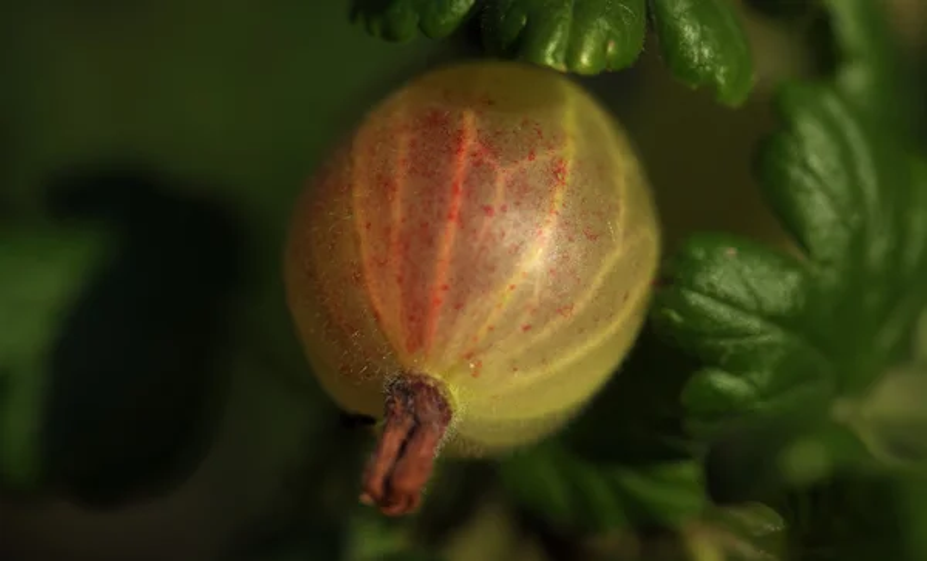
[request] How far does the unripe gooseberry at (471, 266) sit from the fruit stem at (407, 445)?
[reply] 0.8 cm.
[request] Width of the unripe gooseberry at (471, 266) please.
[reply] 1.6 cm.
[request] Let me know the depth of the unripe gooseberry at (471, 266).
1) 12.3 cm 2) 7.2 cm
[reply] 2) 7.2 cm
